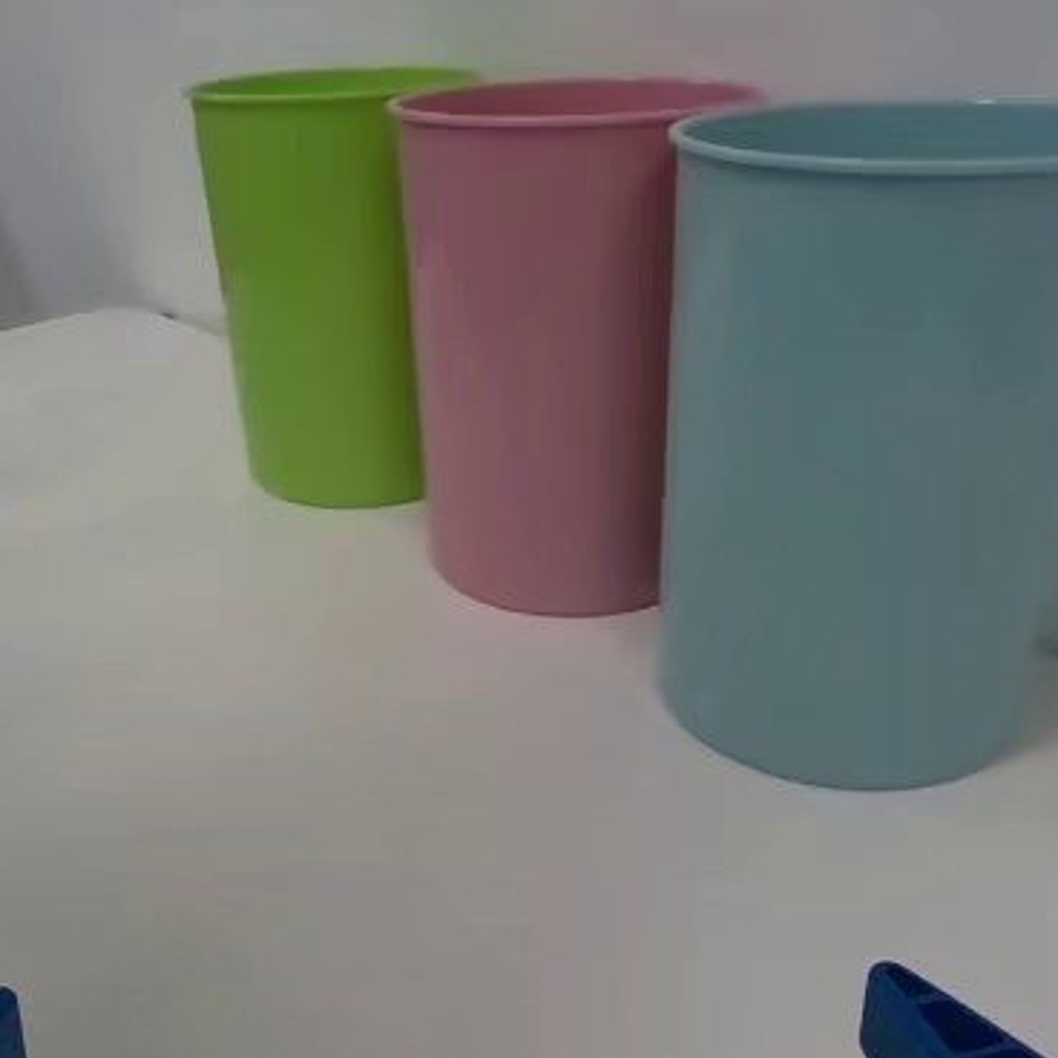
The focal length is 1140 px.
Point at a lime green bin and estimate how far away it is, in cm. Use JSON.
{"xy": [326, 283], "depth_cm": 59.7}
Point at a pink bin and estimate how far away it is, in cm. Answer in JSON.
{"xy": [559, 337], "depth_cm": 47.6}
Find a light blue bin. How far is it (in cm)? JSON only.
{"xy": [886, 438], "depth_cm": 35.7}
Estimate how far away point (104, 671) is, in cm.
52.9
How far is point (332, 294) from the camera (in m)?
0.600
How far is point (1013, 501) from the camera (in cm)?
36.6
